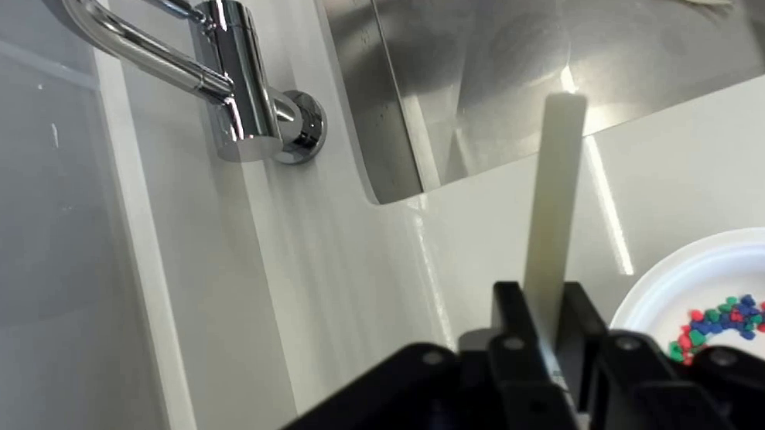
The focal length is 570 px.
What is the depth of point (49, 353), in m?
0.272
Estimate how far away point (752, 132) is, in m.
0.334
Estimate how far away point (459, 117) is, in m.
0.566
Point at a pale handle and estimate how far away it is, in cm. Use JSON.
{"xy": [557, 192], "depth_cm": 15.1}
